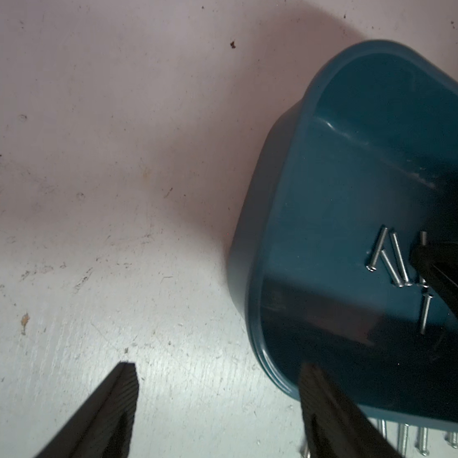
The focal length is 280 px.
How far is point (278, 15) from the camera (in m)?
0.180
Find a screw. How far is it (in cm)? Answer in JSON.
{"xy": [384, 229], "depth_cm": 21.2}
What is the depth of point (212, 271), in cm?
17.8
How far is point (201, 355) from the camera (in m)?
0.180
